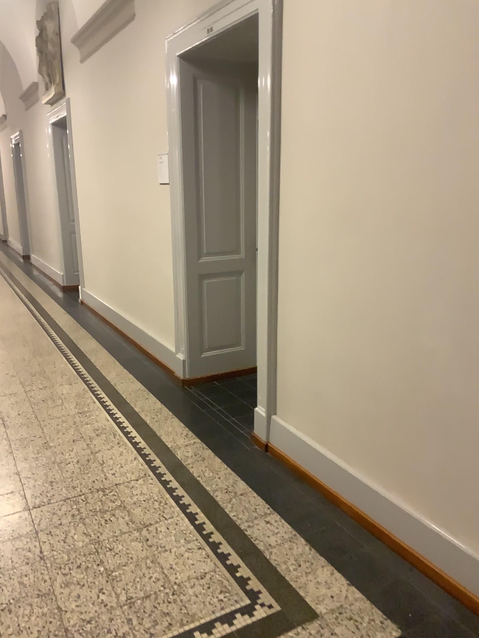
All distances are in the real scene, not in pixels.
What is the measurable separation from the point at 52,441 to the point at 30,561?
107cm

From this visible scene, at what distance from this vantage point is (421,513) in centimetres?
210

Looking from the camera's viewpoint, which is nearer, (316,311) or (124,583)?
(124,583)

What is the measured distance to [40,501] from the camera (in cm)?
256

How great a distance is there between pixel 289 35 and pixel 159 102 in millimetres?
1621

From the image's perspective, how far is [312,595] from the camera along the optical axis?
196 cm

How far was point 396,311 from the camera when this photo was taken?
2109 millimetres

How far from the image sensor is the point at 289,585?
2.01 m

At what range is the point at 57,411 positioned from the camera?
11.7 ft

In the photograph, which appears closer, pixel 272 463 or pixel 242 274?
pixel 272 463

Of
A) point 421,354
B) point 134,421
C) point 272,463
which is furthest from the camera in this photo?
point 134,421

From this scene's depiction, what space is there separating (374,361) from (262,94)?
1.48 metres

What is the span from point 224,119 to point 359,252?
2.02 meters

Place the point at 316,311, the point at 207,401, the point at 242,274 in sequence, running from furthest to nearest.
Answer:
the point at 242,274 → the point at 207,401 → the point at 316,311

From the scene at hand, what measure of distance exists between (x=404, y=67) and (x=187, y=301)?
7.95ft

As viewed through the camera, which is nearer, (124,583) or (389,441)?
(124,583)

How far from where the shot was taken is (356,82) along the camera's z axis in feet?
7.05

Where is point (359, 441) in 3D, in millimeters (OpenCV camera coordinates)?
(550, 589, 2406)

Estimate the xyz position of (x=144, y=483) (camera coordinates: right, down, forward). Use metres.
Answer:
(-0.48, 0.88, 2.69)

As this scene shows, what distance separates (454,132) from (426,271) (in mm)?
489

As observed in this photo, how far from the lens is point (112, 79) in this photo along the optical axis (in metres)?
4.97

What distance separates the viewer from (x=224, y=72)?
12.2ft

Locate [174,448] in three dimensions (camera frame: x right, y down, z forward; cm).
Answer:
(-37, 80, 307)
